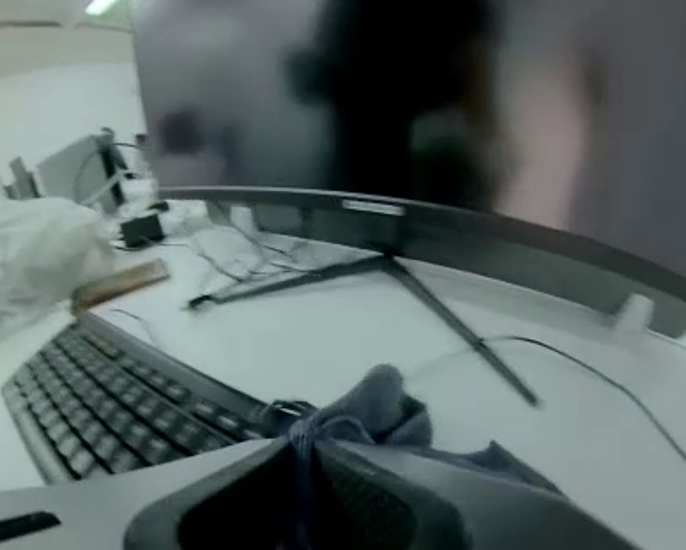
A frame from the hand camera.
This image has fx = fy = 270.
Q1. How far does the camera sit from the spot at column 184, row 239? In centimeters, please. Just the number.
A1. 44.7

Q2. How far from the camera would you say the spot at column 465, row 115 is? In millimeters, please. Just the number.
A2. 173

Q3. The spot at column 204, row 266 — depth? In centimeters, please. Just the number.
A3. 35.7

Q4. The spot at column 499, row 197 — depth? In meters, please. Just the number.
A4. 0.187

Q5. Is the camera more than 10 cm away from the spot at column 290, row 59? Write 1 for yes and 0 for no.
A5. 1

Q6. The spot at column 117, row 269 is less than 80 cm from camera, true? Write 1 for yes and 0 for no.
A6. 1

